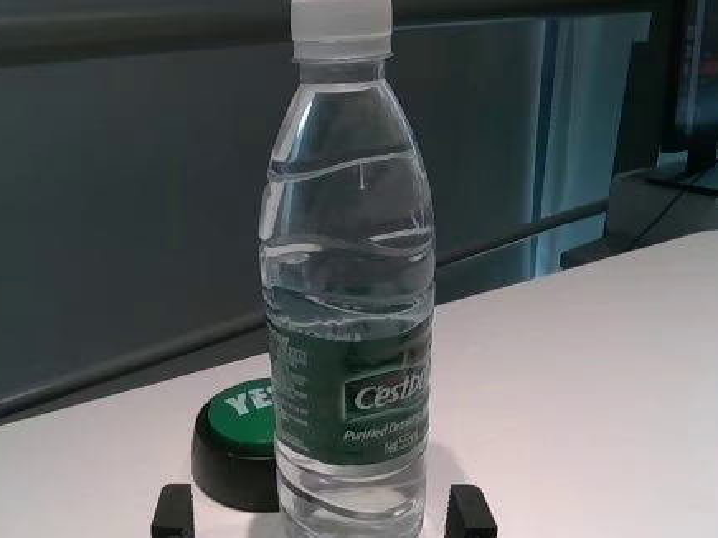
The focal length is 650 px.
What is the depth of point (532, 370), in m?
0.429
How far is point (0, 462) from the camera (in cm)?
37.6
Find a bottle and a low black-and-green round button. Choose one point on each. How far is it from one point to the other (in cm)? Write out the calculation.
Bottle: at (345, 221), depth: about 20.7 cm
Low black-and-green round button: at (235, 472), depth: about 31.6 cm
Difference across the image: about 11.4 cm
Depth difference = 31.6 - 20.7 = 10.9 cm
Total distance = sqrt(difference across the image^2 + depth difference^2) = sqrt(11.4^2 + 10.9^2) = 15.8 cm
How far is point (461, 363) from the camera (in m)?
0.445
